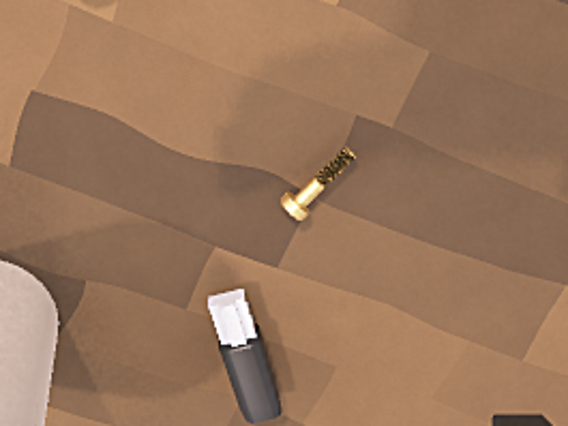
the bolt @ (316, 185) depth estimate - 0.221 meters
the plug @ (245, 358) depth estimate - 0.235 meters
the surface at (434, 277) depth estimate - 0.247 meters
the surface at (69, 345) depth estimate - 0.242 meters
